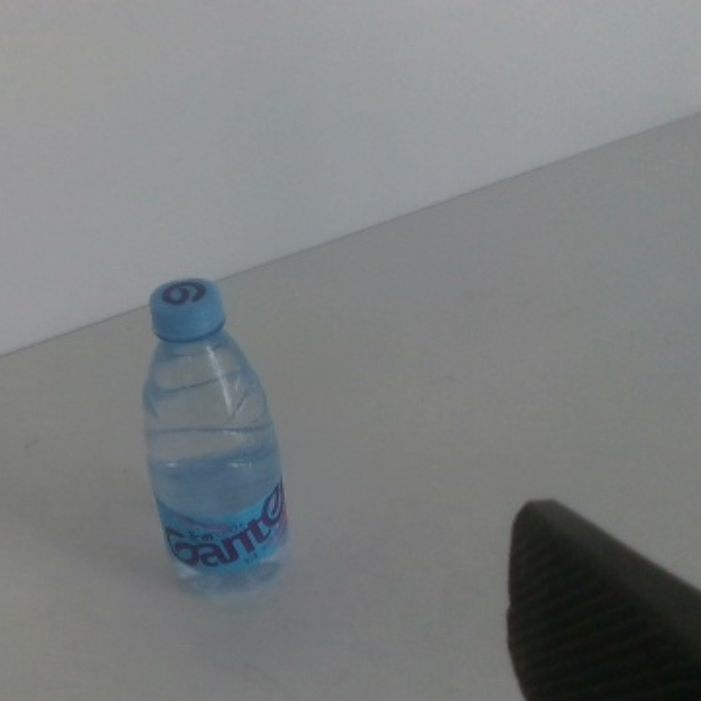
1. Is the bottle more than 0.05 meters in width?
Yes.
